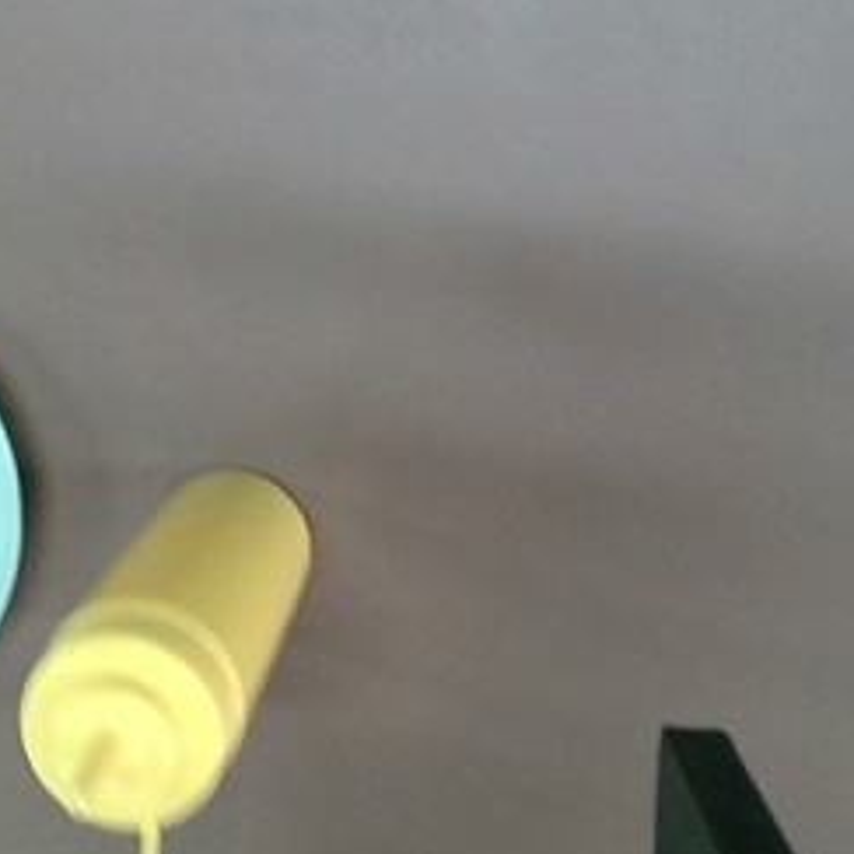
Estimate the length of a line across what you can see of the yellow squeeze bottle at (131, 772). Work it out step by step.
Real size ≈ 5.7 cm
Opposite edges: (22, 737), (208, 797)
Apparent size = √((208 − 22)² + (797 − 737)²) = 195 px
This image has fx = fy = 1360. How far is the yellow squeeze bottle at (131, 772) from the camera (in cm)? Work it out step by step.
Distance from the camera = focal length × real size ÷ apparent size = 1360 × 5.7 ÷ 195 = 39.8 cm
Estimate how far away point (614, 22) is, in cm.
51.1
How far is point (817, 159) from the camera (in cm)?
50.9
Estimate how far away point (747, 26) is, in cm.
50.6
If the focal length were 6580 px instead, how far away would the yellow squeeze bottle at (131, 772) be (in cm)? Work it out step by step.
Distance from the camera = focal length × real size ÷ apparent size = 6580 × 5.7 ÷ 195 = 192.3 cm
